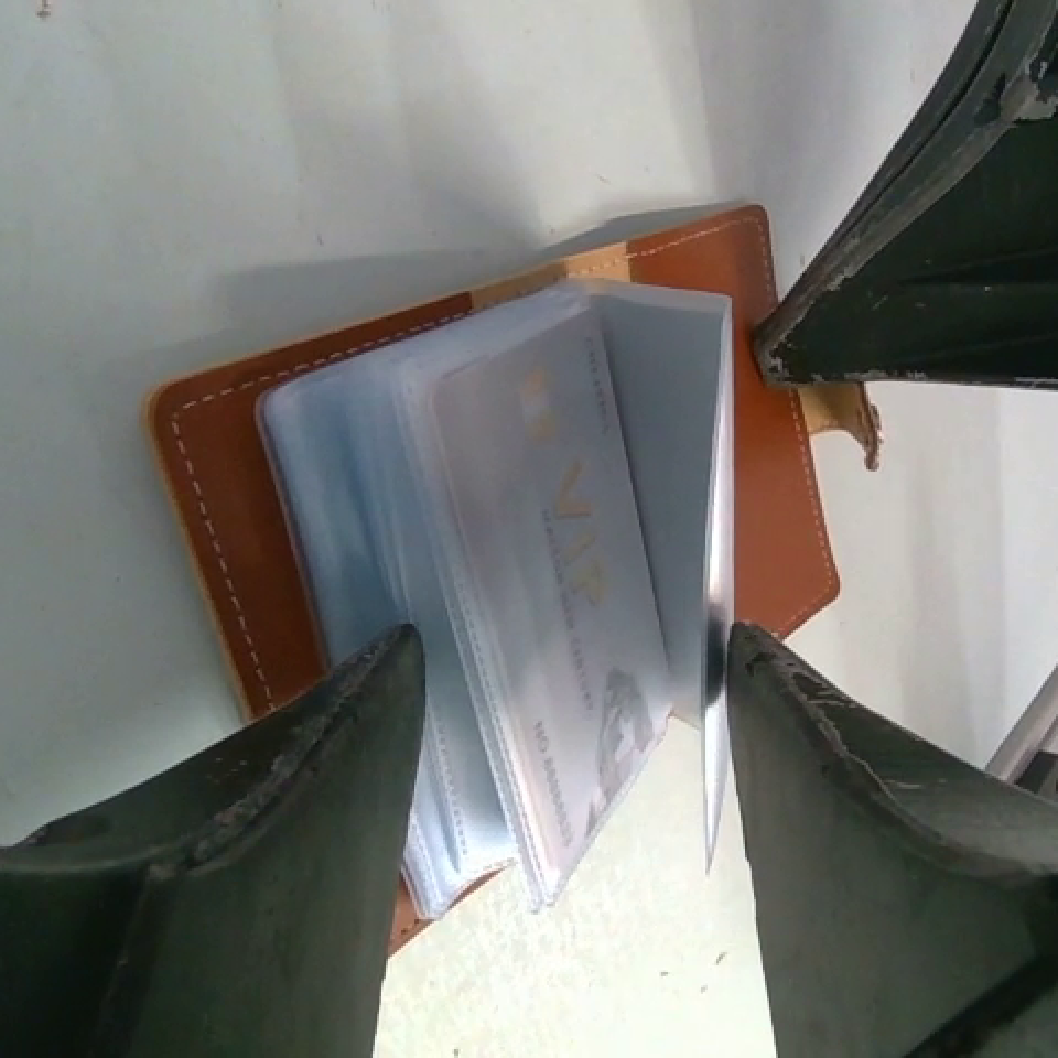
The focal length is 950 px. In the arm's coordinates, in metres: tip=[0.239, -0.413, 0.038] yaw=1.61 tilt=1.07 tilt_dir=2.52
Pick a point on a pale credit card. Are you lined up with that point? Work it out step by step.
Pale credit card: at (560, 552)
Going straight down, the gripper lands at: (551, 641)
Offset right in the image ≈ 0.004 m
Offset up in the image ≈ 0.014 m
Image right, in the arm's axes = (cos(yaw), sin(yaw)) = (cos(1.61), sin(1.61)) = (-0.039, 0.999)
Image up, in the arm's axes = (-sin(yaw), cos(yaw)) = (-0.999, -0.039)
Move = offset right · image right + offset up · image up = 0.004 · (-0.039, 0.999) + 0.014 · (-0.999, -0.039) = (-0.014, 0.003) m
Target = tip + move = (0.239, -0.413) + (-0.014, 0.003) = (0.225, -0.410) m
Distance to move = √((-0.014)² + 0.003²) = 0.014 m
Lined up (within 0.02 m)? 0.014 < 0.02, so yes
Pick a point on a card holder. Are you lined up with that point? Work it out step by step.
Card holder: at (219, 486)
Going straight down, the gripper lands at: (551, 641)
Offset right in the image ≈ -0.042 m
Offset up in the image ≈ 0.026 m
Image right, in the arm's axes = (cos(yaw), sin(yaw)) = (cos(1.61), sin(1.61)) = (-0.039, 0.999)
Image up, in the arm's axes = (-sin(yaw), cos(yaw)) = (-0.999, -0.039)
Move = offset right · image right + offset up · image up = -0.042 · (-0.039, 0.999) + 0.026 · (-0.999, -0.039) = (-0.024, -0.043) m
Target = tip + move = (0.239, -0.413) + (-0.024, -0.043) = (0.215, -0.456) m
Distance to move = √((-0.024)² + (-0.043)²) = 0.049 m
Lined up (within 0.02 m)? 0.049 ≥ 0.02, so no
